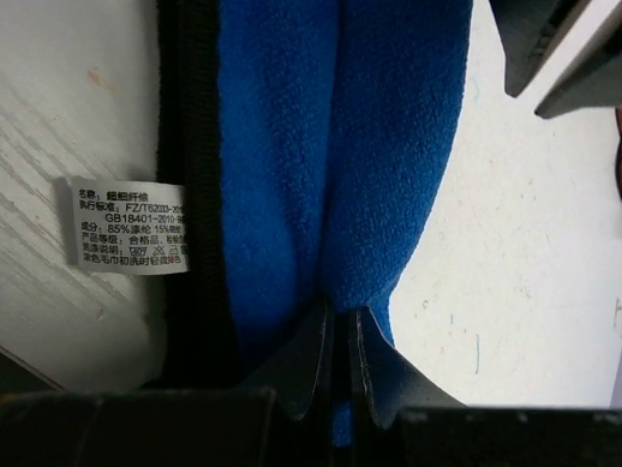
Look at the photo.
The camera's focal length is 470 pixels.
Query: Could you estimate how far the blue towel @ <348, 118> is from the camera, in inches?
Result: 5.3 in.
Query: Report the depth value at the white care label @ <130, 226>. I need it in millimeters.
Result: 113 mm.
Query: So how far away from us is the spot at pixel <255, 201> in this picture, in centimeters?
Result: 13.2 cm.
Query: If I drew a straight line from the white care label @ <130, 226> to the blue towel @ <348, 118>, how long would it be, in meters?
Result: 0.065 m.
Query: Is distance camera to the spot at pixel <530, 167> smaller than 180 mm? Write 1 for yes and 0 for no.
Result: 0
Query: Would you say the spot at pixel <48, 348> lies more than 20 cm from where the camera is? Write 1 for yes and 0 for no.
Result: 0
